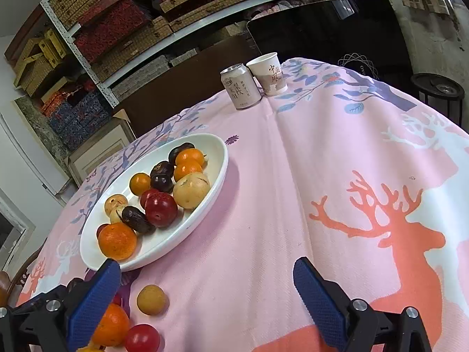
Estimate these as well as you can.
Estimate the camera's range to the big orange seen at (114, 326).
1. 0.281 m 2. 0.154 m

2

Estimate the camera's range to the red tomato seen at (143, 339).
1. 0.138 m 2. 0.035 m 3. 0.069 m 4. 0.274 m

1

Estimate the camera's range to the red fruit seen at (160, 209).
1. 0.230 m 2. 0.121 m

1

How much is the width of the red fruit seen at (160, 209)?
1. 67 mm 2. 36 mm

2

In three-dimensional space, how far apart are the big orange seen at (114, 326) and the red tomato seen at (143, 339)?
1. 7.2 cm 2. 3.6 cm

2

